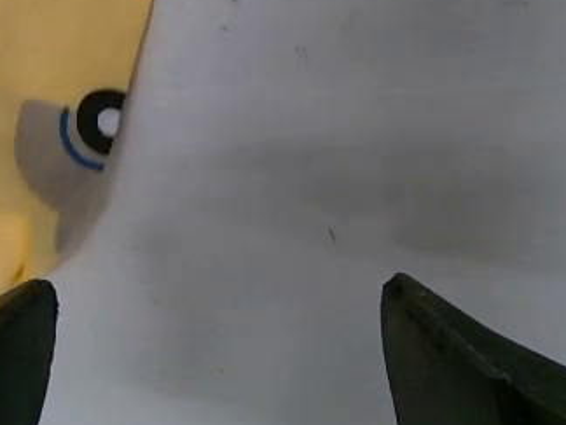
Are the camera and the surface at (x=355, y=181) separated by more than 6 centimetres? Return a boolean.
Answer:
True
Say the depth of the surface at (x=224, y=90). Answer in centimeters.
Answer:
Roughly 15.5 centimetres
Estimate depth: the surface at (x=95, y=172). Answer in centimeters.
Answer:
Roughly 17.7 centimetres
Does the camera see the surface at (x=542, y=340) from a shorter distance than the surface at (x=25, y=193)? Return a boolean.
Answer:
True
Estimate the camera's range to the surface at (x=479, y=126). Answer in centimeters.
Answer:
Roughly 14.1 centimetres
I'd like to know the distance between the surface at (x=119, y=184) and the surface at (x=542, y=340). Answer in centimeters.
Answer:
Roughly 10.8 centimetres
